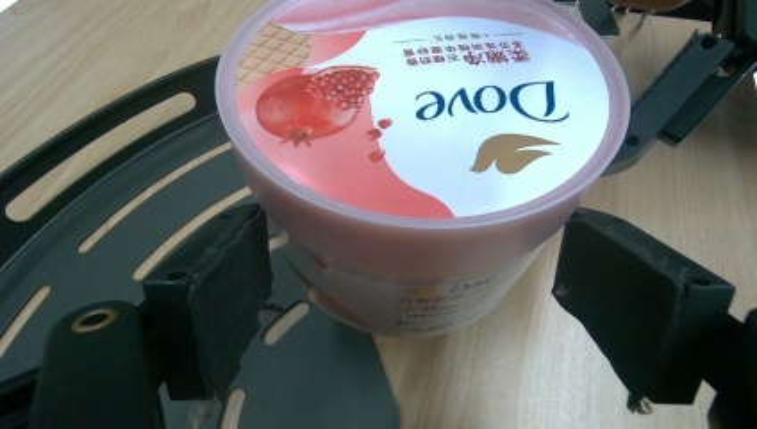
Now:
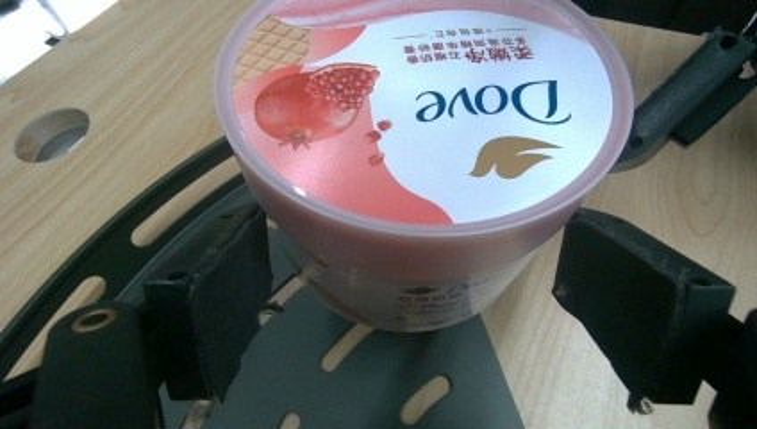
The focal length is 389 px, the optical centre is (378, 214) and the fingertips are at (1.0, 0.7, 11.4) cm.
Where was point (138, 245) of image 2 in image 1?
[17, 220]
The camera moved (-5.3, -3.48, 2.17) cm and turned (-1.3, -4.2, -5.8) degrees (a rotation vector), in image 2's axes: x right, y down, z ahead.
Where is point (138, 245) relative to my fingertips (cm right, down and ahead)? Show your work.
Same point in image 1: (17, 220)
Lens distortion: small
Without the rotation = (17, 220) rotated by (1.3, 4.2, 5.8) degrees = (68, 178)
Disparity in x = 68 - 138 = -70 px
Pixels from centre = 68 - 378 = -310 px
Depth = (focal length * move right - pixels from centre * move ahead) / disparity = (389 * (-5.3) - (-310) * 2.17) / (-70) = (-2061.7 - (-672.7)) / (-70) = -1389 / (-70) = 19.8 cm
Right of the camera = (x - centre x) * depth / focal length = (138 - 378) * 19.8 / 389 = -12.2 cm
Down from the camera = (y - centre y) * depth / focal length = (245 - 214) * 19.8 / 389 = 1.6 cm
From the fingertips = (right, down, depth) - fingertips = (-12.2, 1.6, 19.8) - (1.0, 0.7, 11.4) = (-13.2, 0.9, 8.4) cm
Between the fingers? no
